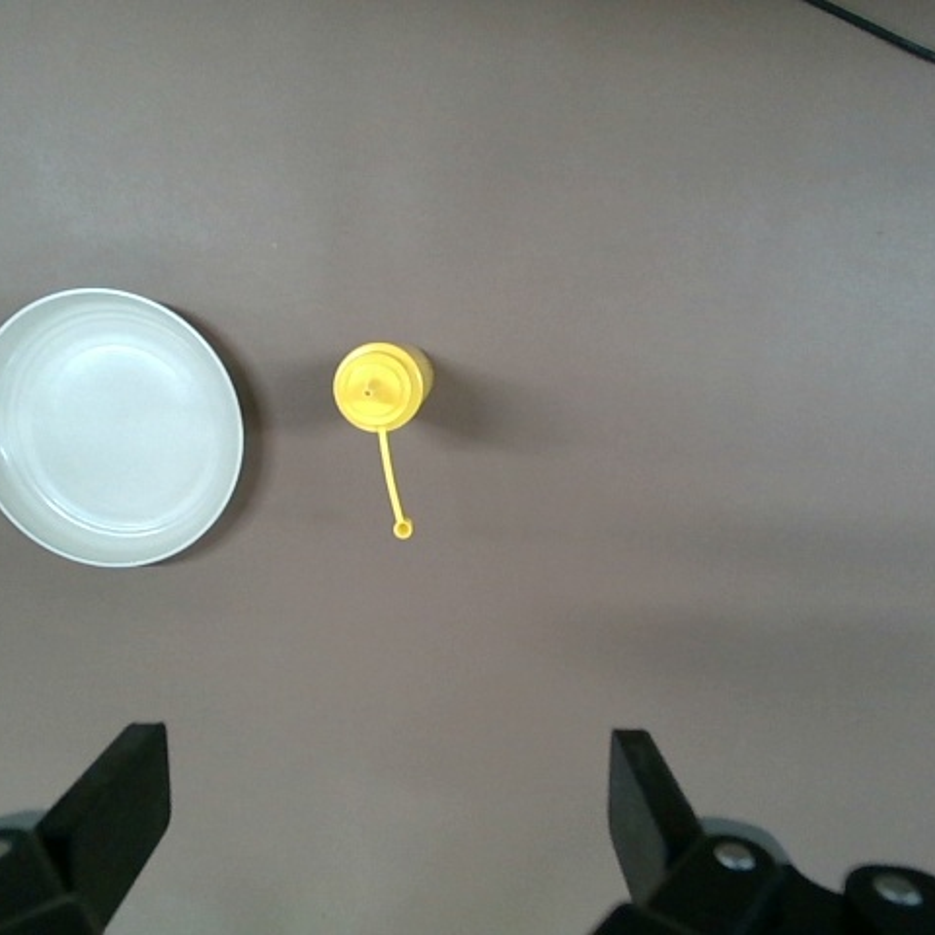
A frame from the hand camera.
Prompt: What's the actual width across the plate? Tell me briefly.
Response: 20.0 centimeters or so.

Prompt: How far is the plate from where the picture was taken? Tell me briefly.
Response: Estimated at 54.6 centimeters.

